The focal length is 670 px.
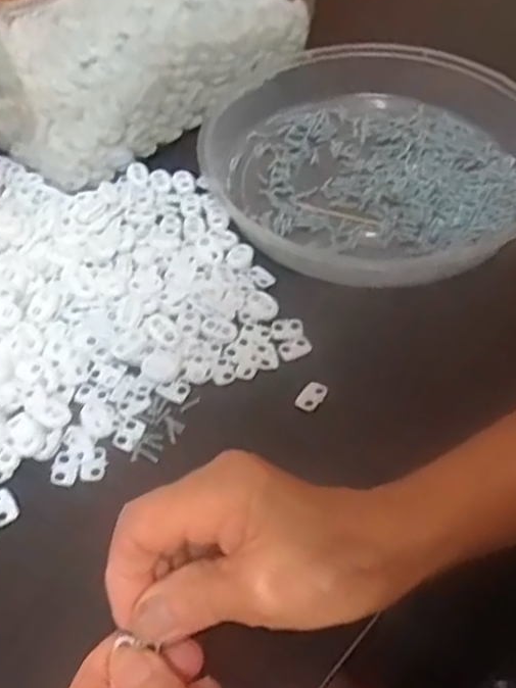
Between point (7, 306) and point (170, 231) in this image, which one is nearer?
point (7, 306)

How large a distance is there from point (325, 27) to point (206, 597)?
82.1 cm

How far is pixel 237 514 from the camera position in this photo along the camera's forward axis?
23.0 cm

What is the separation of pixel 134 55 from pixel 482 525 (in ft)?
1.241

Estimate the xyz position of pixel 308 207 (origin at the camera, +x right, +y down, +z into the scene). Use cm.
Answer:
(3.4, -9.3, 46.4)

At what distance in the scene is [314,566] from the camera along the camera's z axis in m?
0.227

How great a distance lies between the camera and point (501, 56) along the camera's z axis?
822 mm

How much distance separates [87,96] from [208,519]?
0.337 metres

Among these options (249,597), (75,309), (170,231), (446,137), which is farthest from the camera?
(446,137)

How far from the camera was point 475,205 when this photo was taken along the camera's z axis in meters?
0.451

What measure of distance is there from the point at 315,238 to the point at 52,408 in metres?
0.201

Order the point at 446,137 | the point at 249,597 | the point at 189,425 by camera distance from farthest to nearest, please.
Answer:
1. the point at 446,137
2. the point at 189,425
3. the point at 249,597

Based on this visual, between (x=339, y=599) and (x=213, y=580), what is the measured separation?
45 mm

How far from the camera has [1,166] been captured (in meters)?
0.493

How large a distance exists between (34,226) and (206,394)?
0.167 metres

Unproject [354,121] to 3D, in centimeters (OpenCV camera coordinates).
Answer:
(7.4, -17.1, 52.4)

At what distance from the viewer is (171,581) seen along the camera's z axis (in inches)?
9.67

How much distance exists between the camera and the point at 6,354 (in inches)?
14.51

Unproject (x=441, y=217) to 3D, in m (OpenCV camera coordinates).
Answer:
(0.123, -0.084, 0.449)

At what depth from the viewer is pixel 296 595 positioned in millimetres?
226

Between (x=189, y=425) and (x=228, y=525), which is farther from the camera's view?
(x=189, y=425)

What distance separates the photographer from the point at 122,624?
0.810 feet

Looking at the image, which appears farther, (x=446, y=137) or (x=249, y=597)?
(x=446, y=137)
